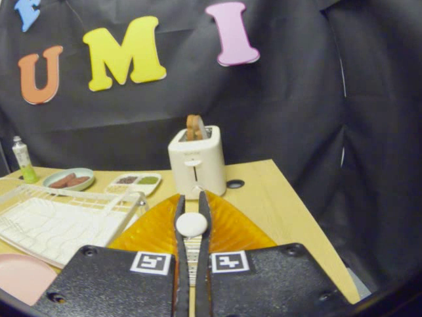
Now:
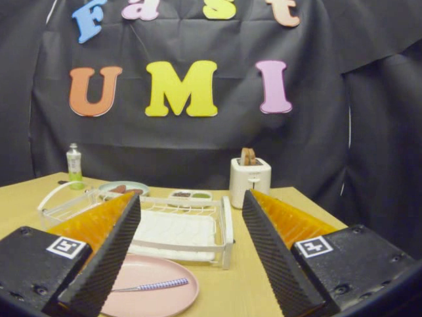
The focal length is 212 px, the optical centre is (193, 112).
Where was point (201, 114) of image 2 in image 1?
[147, 79]
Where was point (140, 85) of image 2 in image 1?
[81, 59]
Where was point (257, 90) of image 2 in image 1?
[212, 39]
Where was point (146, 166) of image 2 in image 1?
[99, 148]
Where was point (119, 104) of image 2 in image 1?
[65, 84]
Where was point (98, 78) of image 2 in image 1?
[42, 62]
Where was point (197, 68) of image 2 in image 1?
[135, 26]
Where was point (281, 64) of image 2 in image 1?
[238, 6]
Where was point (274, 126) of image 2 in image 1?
[241, 82]
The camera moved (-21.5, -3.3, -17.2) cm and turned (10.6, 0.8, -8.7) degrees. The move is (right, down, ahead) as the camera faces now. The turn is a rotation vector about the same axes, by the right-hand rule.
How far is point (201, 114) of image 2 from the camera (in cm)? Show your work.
Same point in image 1: (147, 79)
Lens distortion: too large to triangulate
Depth by eye ≈ 98.8 cm
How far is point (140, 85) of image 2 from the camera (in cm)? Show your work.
Same point in image 1: (81, 59)
Lens distortion: too large to triangulate
Depth by eye ≈ 101.6 cm
